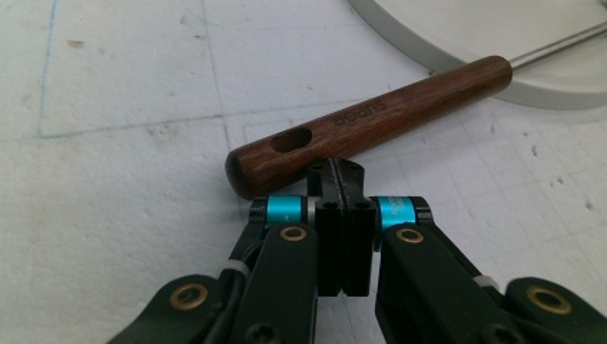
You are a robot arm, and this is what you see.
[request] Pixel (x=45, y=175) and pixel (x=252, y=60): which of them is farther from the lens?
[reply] pixel (x=252, y=60)
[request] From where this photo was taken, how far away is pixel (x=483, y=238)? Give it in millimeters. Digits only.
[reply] 116
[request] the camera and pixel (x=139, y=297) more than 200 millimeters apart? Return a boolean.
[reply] false
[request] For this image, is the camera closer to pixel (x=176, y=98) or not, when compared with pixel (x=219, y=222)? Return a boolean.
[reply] false
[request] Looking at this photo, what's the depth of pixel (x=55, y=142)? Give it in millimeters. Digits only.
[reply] 108
